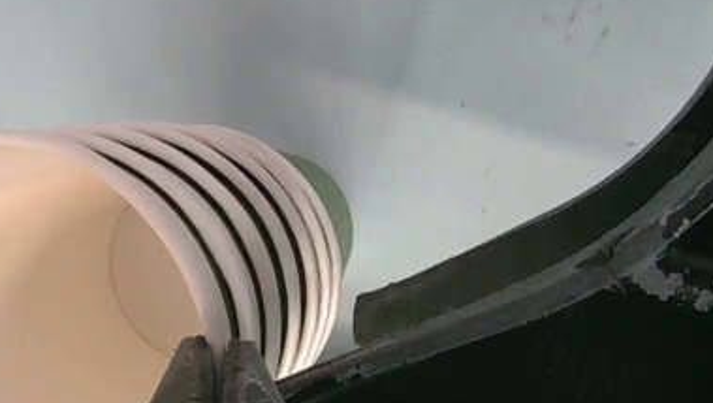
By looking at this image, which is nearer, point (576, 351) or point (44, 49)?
point (576, 351)

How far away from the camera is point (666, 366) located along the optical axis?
0.408 feet

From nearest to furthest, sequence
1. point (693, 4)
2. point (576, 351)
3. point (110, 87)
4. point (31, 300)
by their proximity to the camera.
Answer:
point (576, 351) < point (31, 300) < point (693, 4) < point (110, 87)

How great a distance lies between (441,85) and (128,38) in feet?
0.453

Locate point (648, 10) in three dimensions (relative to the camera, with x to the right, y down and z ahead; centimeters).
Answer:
(10.7, -7.1, 33.0)

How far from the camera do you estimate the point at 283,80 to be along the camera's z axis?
349 millimetres

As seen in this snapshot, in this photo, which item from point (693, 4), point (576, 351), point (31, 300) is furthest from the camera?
point (693, 4)

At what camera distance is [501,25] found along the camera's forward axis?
0.337 meters

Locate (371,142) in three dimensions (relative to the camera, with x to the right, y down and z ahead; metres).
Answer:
(0.005, -0.024, 0.347)

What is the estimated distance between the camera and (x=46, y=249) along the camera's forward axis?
194 mm

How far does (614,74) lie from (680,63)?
0.91 inches

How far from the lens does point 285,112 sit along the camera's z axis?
0.350 meters

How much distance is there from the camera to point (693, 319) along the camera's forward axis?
12.1cm

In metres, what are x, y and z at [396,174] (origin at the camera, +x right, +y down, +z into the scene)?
(0.015, -0.011, 0.347)

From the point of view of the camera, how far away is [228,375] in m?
0.122

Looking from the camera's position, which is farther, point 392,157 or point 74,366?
point 392,157

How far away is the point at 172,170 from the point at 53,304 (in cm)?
6.6

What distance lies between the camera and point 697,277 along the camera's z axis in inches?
4.59

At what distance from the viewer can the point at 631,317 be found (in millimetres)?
124

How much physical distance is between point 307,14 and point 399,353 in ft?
0.768

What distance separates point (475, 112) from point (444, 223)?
46mm

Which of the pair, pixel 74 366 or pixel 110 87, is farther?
pixel 110 87

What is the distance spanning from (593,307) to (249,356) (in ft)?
0.174
